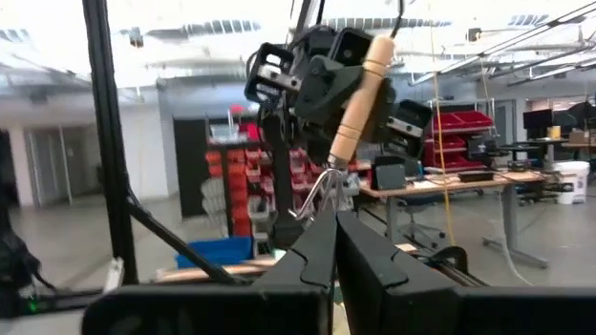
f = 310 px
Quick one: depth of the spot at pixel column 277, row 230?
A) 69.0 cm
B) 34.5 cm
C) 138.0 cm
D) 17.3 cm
A
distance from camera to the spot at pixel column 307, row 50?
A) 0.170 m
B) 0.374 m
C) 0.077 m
B
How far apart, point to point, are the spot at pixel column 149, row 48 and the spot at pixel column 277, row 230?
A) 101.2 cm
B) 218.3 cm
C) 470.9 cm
C
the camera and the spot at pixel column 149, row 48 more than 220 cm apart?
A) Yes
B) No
A
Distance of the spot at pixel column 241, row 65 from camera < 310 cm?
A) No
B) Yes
A
